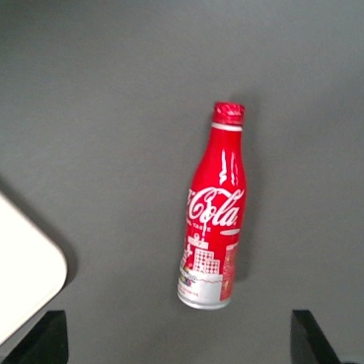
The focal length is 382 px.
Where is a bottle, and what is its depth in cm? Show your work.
Pixel: (215, 216)
Endpoints: (203, 308), (229, 102)
Apparent span = sqrt((229 - 203)^2 + (308 - 102)^2) = 208 px
Real span: about 18.3 cm
Depth = focal length * real span / apparent span = 382 * 18.3 / 208 = 33.6 cm
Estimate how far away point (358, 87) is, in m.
0.351
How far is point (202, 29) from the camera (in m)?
0.339
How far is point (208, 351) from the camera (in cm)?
40.4
